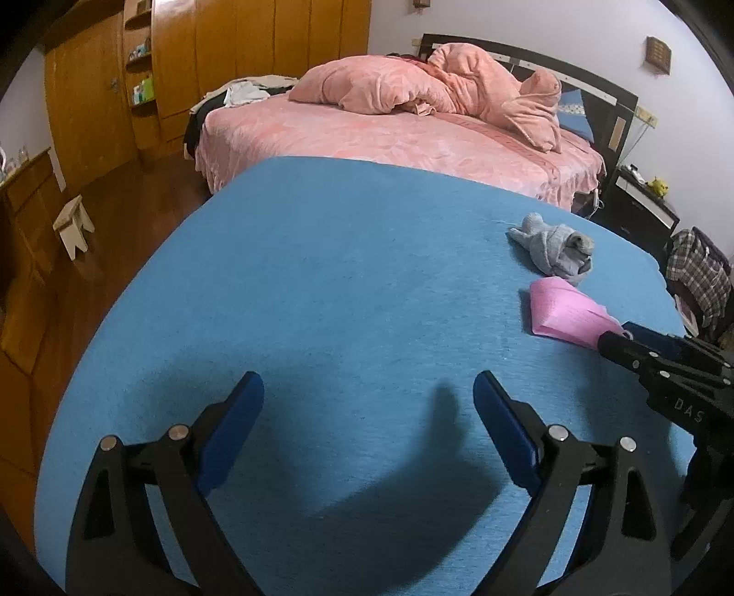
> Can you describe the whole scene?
A blue-covered surface fills the foreground, with two gripper fingers at the bottom and part of another black device at the right edge. A bunched grey cloth item and a folded pink item lie on the right side of the surface. Behind it are a bed with pink covers, wooden cabinets, a small stool on a brown floor and a dark bedside table.
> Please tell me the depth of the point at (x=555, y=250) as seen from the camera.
17.5 centimeters
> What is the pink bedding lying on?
The pink bedding is on the bed.
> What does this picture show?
A wrist or gripper camera looks over a blue surface with a pink folded item and a bunched grey cloth item on it, in a bedroom.
